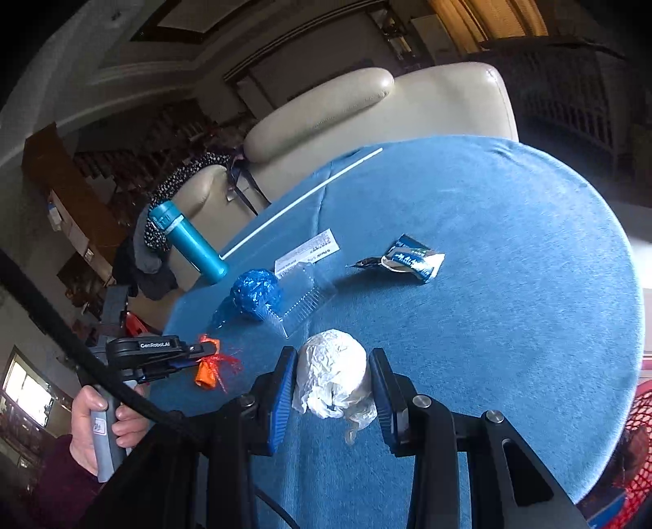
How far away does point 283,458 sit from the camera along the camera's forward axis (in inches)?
7.11

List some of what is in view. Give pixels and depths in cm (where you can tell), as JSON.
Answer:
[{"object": "clear plastic tray", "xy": [308, 299]}, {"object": "crumpled white wad", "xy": [332, 377], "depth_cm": 9.8}, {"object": "red mesh basket", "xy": [640, 440]}, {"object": "blue-and-white packet", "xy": [412, 261], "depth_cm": 23.7}]

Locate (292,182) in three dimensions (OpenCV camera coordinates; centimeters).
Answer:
(-12.3, -34.6, 77.1)

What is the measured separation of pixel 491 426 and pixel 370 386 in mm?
56

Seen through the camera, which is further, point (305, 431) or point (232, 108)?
point (232, 108)

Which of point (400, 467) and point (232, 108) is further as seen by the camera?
point (232, 108)

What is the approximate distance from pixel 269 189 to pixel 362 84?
461 mm

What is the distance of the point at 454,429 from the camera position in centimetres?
6.3

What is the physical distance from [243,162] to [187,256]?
431 mm

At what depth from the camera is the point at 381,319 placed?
238 mm

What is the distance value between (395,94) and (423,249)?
58.7cm

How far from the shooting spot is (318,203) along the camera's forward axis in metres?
0.538

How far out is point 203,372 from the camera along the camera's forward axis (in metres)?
0.290

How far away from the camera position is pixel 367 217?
1.268 ft

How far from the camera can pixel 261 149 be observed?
26.86 inches

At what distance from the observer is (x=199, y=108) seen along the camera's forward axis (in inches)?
134.39

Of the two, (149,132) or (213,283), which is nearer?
(213,283)

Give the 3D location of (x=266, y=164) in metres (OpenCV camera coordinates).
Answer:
(-0.208, -0.403, 0.732)
